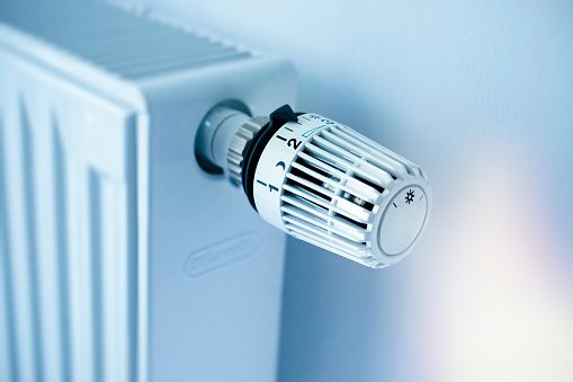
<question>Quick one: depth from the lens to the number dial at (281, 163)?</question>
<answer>about 45.3 cm</answer>
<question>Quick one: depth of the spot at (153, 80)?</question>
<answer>about 46.7 cm</answer>
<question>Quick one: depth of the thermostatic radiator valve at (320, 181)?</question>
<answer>about 44.5 cm</answer>
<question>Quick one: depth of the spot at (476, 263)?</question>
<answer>about 51.8 cm</answer>
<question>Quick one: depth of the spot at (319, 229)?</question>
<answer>about 45.1 cm</answer>
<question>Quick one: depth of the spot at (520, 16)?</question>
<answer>about 46.9 cm</answer>
